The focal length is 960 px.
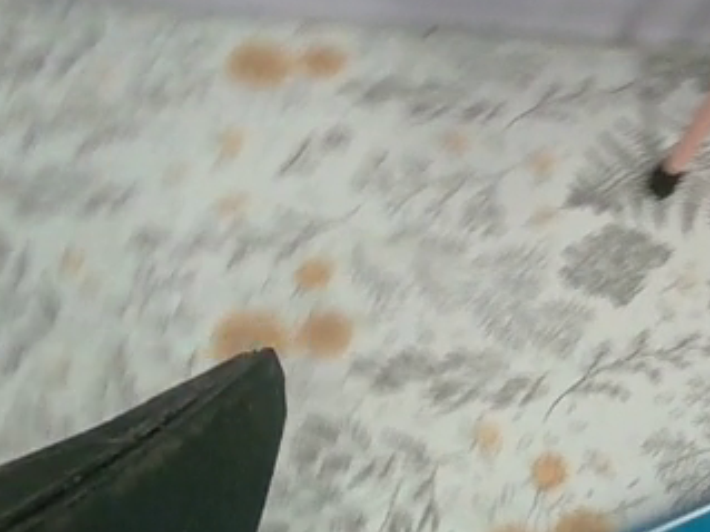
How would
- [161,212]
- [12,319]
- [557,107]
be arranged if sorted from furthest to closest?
[557,107] > [161,212] > [12,319]

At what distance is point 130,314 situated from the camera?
0.55 meters

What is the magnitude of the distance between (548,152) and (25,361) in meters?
0.33

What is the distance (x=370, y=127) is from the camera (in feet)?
2.04

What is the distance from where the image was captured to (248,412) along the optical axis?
0.14 metres

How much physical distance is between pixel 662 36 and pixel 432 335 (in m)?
0.31

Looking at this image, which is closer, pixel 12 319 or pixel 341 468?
pixel 341 468

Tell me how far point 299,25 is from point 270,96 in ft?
0.22

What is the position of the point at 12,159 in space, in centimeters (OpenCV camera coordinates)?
(-19.1, -6.2, 59.8)

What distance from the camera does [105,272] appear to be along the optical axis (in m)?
0.56

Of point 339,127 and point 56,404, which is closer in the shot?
point 56,404

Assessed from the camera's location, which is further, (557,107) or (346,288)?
(557,107)

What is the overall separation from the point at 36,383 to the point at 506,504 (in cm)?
24.4

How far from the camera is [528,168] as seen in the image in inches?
24.04

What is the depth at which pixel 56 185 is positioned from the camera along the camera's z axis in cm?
59.0

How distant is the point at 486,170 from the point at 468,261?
0.07 m

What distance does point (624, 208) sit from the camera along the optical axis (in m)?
0.60

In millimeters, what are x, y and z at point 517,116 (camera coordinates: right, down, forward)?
(109, -100, 634)

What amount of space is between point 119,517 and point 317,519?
0.40 m

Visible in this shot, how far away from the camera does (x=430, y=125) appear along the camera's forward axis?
0.62 meters

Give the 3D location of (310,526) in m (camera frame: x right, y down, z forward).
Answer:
(-0.019, 0.127, 0.487)

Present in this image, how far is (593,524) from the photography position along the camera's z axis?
0.49m

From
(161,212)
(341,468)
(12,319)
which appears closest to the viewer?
(341,468)
